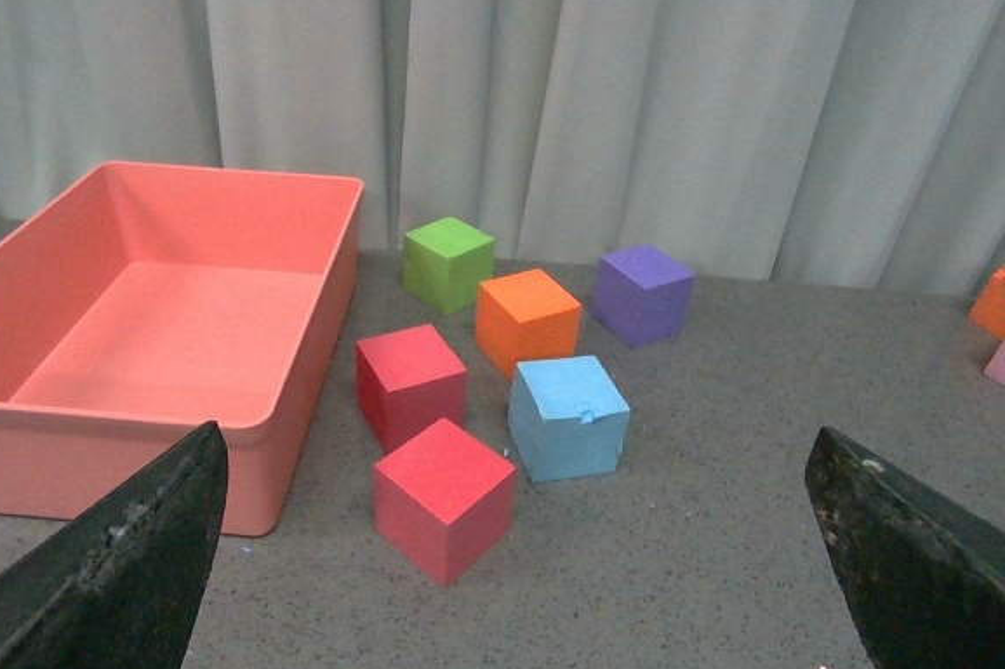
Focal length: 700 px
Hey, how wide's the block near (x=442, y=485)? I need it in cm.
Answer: ~8.6 centimetres
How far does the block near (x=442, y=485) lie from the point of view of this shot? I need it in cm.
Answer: ~38.2 centimetres
